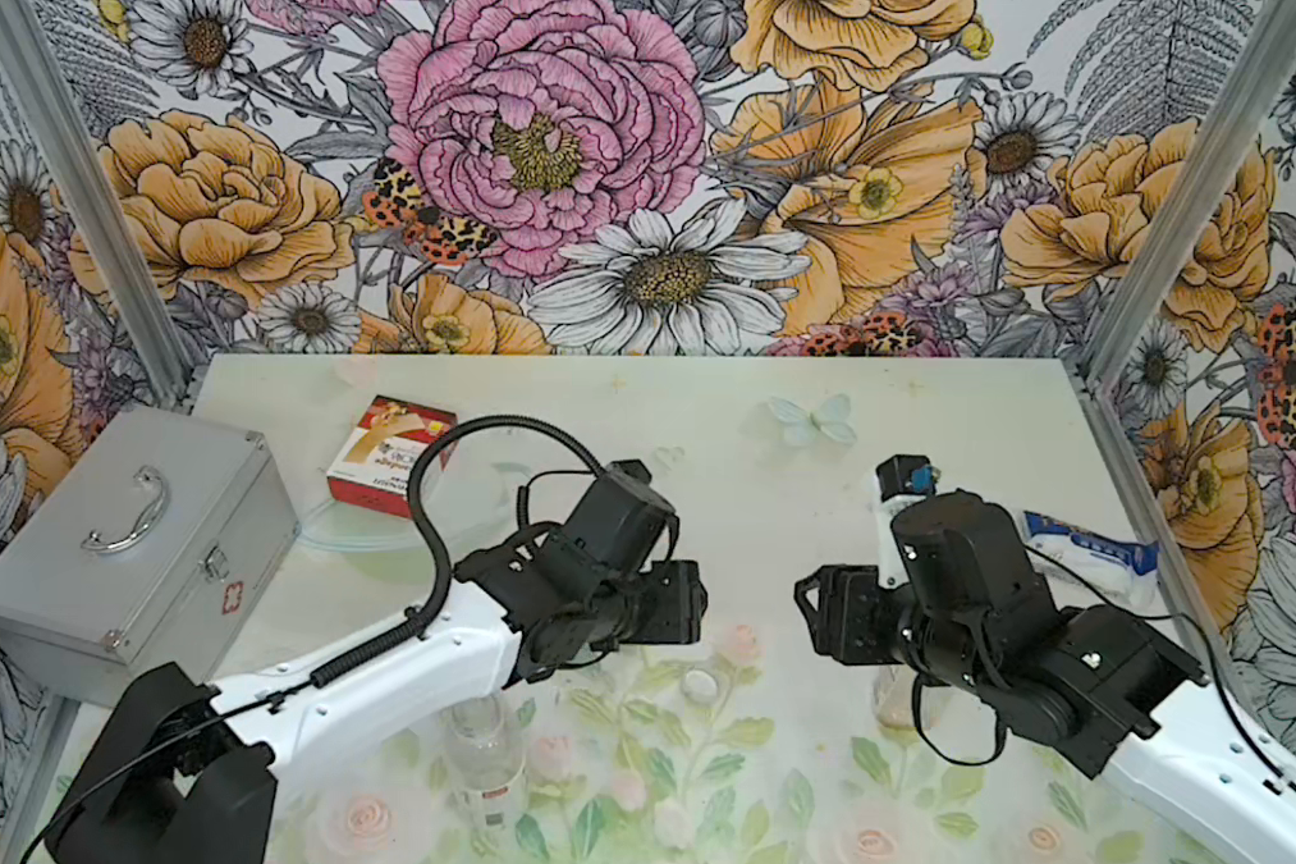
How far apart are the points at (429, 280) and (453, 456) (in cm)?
21.7
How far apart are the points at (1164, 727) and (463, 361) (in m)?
0.941
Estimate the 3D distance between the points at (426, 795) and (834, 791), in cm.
37.5
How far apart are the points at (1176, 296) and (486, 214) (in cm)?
80.0
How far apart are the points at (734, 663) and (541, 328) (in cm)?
50.0
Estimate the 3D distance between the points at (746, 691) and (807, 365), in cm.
48.5
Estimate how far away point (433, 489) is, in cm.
111.2
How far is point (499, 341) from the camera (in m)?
1.251
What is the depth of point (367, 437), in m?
1.129
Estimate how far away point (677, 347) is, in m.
1.266
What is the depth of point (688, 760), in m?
0.915
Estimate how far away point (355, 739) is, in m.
0.516
